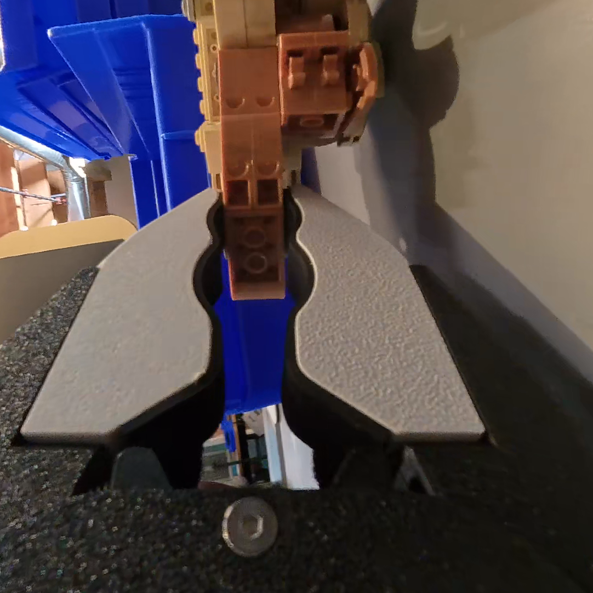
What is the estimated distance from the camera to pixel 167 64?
0.202 meters

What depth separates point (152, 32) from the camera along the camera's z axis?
0.654ft

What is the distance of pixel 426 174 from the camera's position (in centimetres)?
12.1

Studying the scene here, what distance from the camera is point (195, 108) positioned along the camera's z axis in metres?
0.207

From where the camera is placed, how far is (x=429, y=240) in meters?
0.128

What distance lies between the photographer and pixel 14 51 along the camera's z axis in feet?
0.843

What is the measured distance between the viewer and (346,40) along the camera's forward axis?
0.099 metres

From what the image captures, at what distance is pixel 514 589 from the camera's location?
0.173ft

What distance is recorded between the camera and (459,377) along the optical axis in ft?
0.253

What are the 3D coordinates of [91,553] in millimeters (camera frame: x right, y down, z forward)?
(-22, 27, 51)
